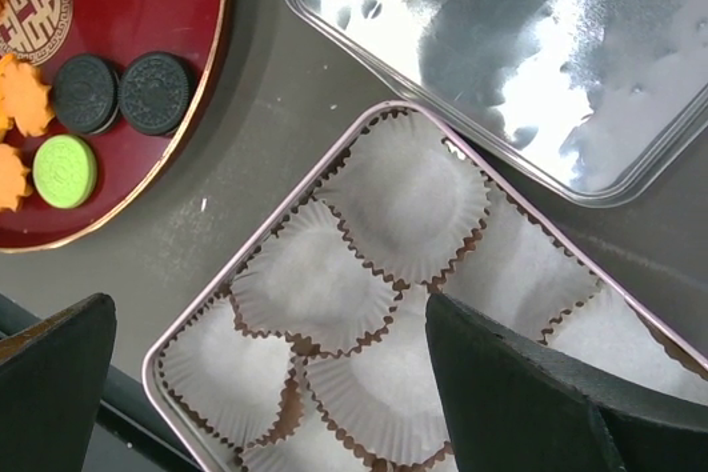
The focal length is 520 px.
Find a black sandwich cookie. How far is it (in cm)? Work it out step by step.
Location: (156, 86)
Opposite edges: (139, 131), (170, 53)
Apparent size = √((170 − 139)² + (131 − 53)²) = 84 px
Actual size ≈ 4.5 cm
Depth = focal length × actual size ÷ apparent size = 520 × 4.5 ÷ 84 = 27.9 cm
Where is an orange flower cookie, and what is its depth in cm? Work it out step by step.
Location: (3, 172)
Opposite edges: (1, 144), (6, 209)
Apparent size = √((6 − 1)² + (209 − 144)²) = 65 px
Actual size ≈ 4.0 cm
Depth = focal length × actual size ÷ apparent size = 520 × 4.0 ÷ 65 = 32.0 cm
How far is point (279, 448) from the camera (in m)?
0.253
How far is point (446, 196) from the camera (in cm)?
23.4
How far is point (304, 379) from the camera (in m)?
0.245
